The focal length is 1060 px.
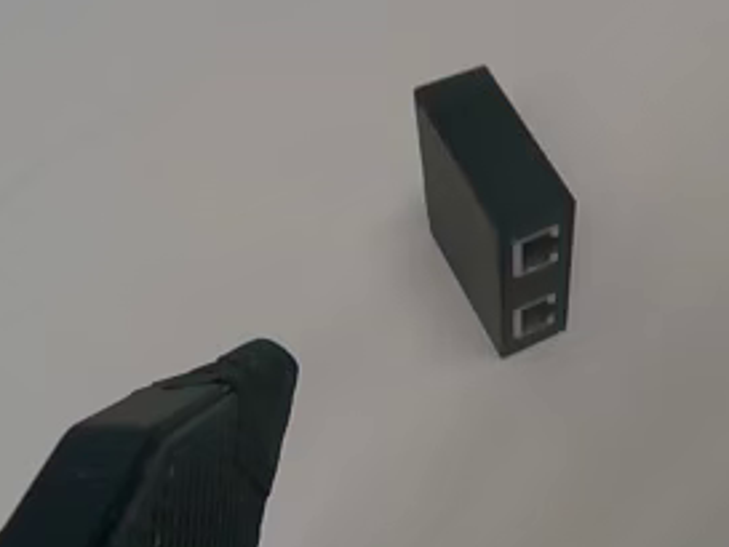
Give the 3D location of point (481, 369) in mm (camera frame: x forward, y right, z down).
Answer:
(249, 28, 23)

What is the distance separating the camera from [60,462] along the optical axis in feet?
0.253

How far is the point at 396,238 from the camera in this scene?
0.891ft

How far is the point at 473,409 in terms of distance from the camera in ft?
0.801

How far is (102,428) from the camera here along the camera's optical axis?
0.265ft

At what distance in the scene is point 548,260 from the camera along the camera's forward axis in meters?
0.216

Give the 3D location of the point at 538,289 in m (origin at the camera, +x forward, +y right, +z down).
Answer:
(0.223, 0.037, 0.003)

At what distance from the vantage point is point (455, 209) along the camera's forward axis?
0.231 metres

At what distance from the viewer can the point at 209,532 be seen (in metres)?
0.083

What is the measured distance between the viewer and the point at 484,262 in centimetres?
22.4

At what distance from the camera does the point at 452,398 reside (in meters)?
0.247
